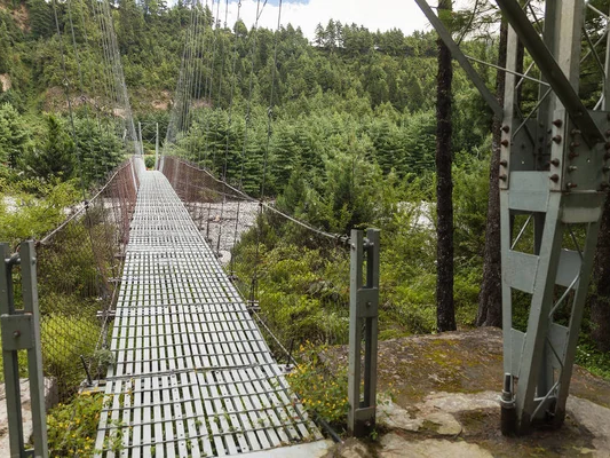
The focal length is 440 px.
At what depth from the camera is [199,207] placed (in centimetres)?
853

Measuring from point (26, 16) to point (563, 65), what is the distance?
83.5 m

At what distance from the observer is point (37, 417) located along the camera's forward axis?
134 cm

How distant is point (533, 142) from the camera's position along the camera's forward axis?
5.58 feet

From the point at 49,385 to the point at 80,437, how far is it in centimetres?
44

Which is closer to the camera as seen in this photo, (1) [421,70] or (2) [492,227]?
(2) [492,227]

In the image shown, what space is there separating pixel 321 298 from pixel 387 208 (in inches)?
143

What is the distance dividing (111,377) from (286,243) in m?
5.58

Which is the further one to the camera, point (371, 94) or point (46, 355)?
point (371, 94)

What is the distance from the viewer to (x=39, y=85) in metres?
51.7

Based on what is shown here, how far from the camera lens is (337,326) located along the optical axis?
14.3ft

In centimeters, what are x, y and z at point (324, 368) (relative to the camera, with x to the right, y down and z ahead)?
(10, 72, 228)

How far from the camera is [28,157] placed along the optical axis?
13929 mm

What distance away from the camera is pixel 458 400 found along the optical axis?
1960mm

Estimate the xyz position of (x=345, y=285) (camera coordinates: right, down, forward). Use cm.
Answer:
(48, 68, 532)

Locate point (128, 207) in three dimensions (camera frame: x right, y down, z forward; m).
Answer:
(-3.29, -0.40, 8.09)

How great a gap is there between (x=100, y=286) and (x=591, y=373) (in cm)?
385

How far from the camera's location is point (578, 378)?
7.17ft

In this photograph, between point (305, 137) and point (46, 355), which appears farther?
point (305, 137)

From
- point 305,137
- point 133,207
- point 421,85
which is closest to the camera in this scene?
point 133,207

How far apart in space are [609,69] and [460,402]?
55.2 inches

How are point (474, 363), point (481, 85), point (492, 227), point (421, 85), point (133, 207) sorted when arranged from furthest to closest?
point (421, 85) → point (133, 207) → point (492, 227) → point (474, 363) → point (481, 85)

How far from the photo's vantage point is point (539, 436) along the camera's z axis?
164cm
